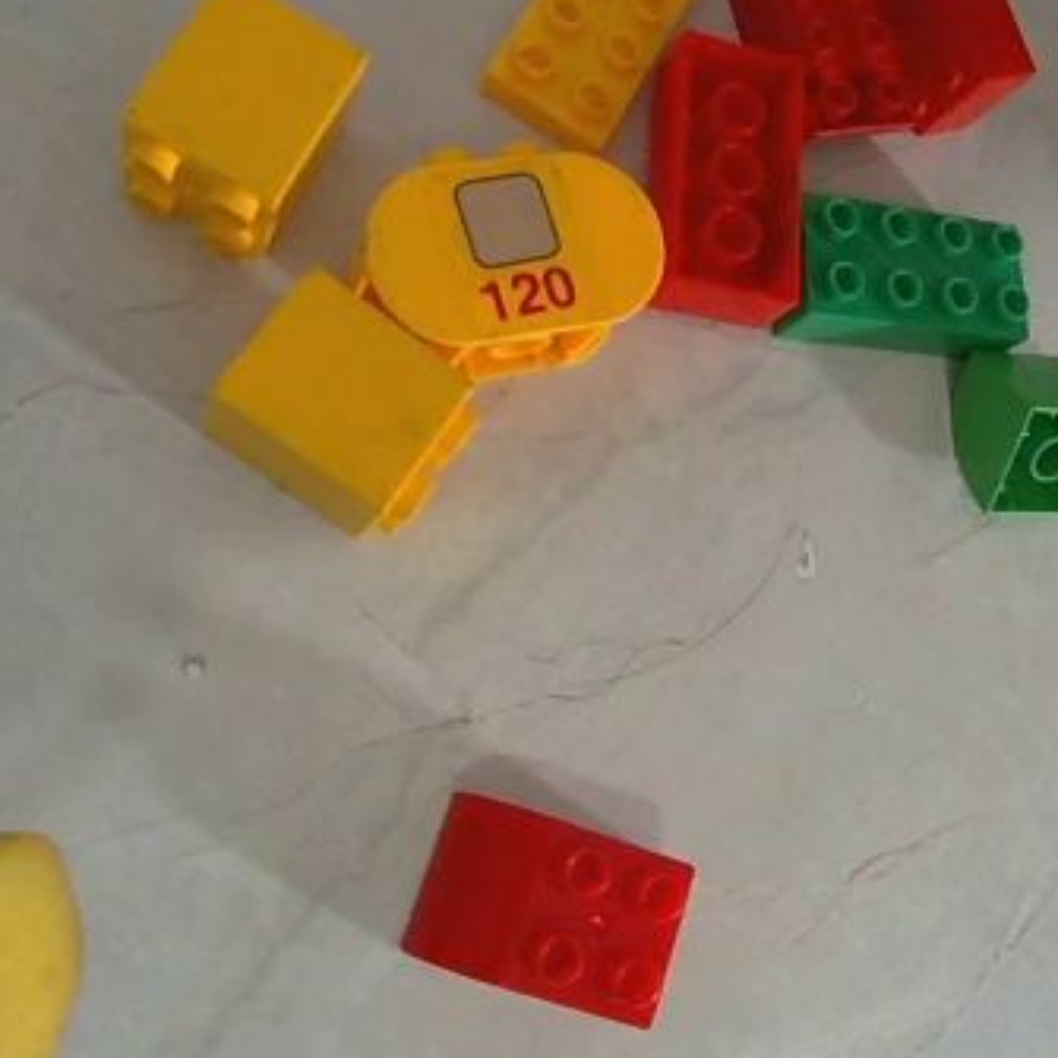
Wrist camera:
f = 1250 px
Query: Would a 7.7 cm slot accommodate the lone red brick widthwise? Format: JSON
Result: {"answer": true}
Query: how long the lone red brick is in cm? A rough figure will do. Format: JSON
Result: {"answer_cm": 5}
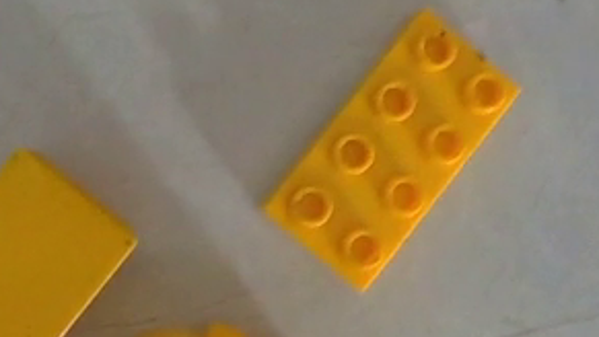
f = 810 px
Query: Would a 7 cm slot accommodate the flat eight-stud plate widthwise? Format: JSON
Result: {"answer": true}
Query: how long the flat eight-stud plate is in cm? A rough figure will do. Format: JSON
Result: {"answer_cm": 6}
